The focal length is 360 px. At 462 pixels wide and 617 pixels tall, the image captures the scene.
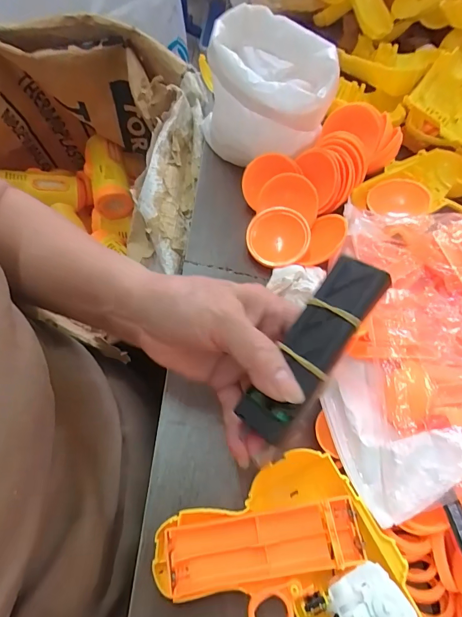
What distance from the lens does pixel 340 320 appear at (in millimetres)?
196

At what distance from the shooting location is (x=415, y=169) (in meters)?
0.373

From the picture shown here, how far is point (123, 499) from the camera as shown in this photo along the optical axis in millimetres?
258

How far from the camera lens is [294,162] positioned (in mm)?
346

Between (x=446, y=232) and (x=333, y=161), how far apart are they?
0.120m

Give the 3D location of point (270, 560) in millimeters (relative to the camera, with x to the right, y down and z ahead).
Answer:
(23, 149, 215)

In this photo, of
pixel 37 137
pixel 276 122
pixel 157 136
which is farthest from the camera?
pixel 37 137

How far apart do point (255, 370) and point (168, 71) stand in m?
0.412

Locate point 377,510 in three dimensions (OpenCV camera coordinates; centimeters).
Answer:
(8.8, 12.2, 21.9)

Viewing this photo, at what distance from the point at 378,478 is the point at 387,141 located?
0.967 ft

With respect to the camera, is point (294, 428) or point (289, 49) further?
point (289, 49)

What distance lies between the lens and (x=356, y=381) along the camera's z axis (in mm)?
281

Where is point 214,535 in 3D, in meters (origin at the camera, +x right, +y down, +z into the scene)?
(-0.010, 0.138, 0.222)

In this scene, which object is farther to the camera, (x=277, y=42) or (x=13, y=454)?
(x=277, y=42)

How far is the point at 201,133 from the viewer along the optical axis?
1.337 feet

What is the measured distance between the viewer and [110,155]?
0.567 m

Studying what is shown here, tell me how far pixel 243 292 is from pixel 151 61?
1.258ft

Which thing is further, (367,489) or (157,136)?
(157,136)

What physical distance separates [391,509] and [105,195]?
52.1 cm

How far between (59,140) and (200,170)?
38.4 cm

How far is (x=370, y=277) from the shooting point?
0.200m

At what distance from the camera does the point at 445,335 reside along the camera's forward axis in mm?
243

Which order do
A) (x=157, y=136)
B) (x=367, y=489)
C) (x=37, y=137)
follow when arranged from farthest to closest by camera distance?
1. (x=37, y=137)
2. (x=157, y=136)
3. (x=367, y=489)
